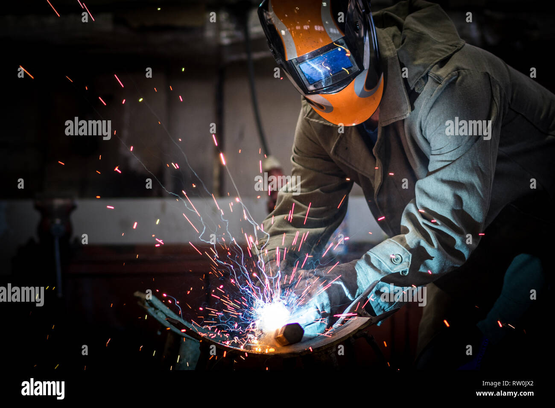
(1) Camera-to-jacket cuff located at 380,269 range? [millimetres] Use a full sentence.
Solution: In camera coordinates, the jacket cuff located at 380,269 has a depth of 996 millimeters.
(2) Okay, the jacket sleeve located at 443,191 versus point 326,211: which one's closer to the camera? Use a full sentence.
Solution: Depth-wise, of the jacket sleeve located at 443,191 and point 326,211, the nearer is the jacket sleeve located at 443,191.
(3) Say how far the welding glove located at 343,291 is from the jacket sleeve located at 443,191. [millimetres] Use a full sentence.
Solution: The distance from the welding glove located at 343,291 to the jacket sleeve located at 443,191 is 250 millimeters.
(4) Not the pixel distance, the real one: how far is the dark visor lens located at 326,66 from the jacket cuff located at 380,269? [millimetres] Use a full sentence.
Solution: Taking depth into account, the dark visor lens located at 326,66 and the jacket cuff located at 380,269 are 377 millimeters apart.
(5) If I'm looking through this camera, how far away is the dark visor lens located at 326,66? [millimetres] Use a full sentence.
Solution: The estimated depth of the dark visor lens located at 326,66 from the camera is 980 millimeters.
